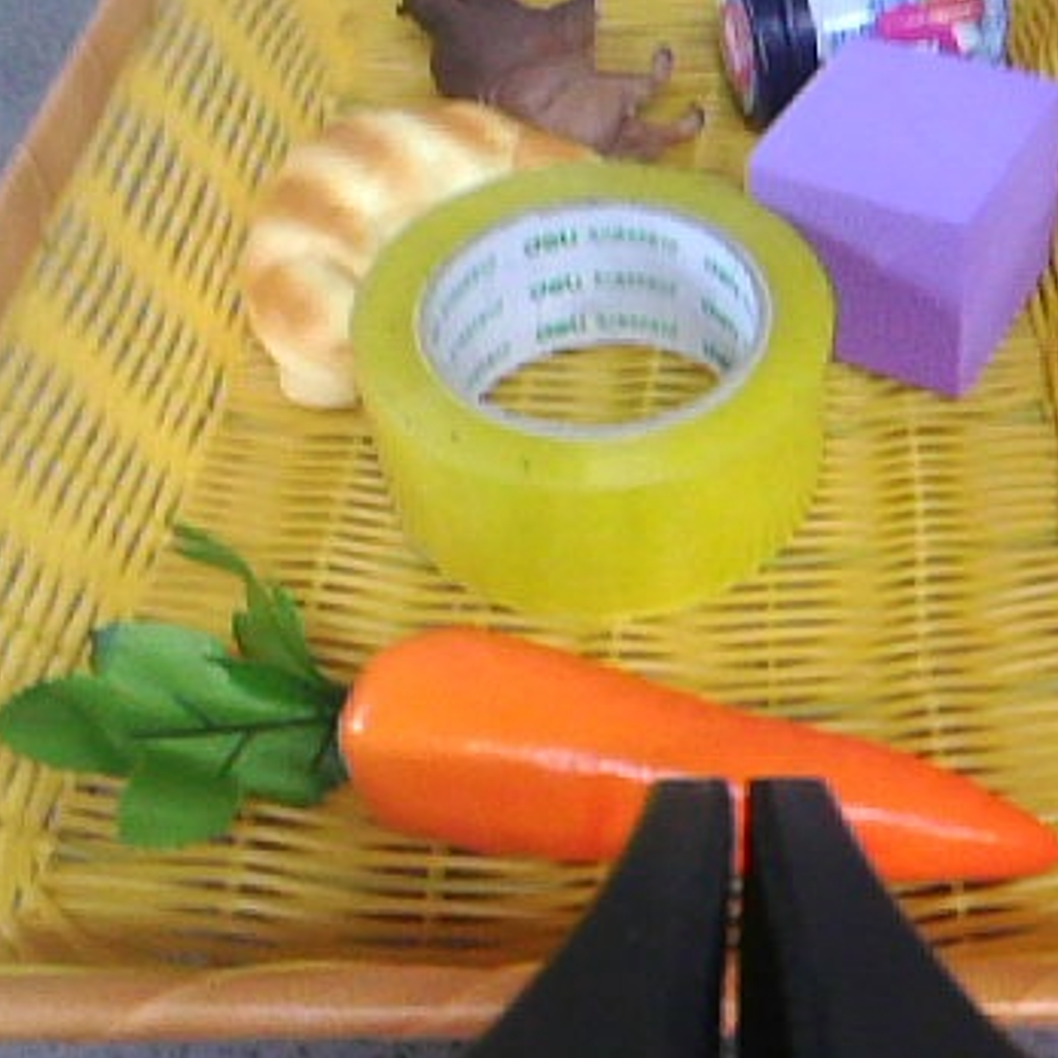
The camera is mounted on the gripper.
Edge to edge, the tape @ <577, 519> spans 9.9 centimetres.
